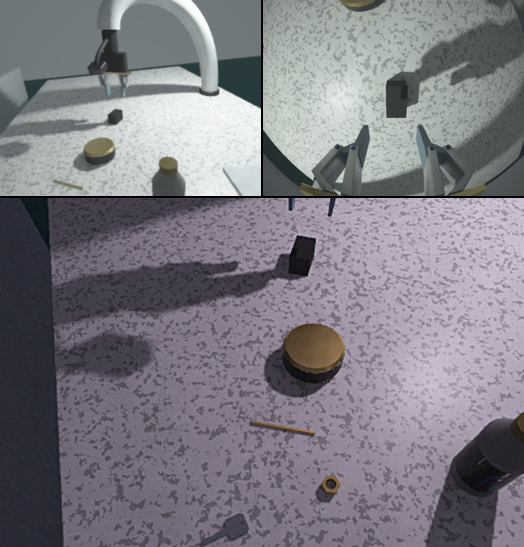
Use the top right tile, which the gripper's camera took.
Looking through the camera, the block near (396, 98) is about 7.2 in away.
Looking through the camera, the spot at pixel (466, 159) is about 11.9 in away.
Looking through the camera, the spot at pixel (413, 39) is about 7.2 in away.
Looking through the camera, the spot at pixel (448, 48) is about 7.4 in away.
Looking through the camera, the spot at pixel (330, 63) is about 7.7 in away.
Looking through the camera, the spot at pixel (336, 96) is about 8.7 in away.
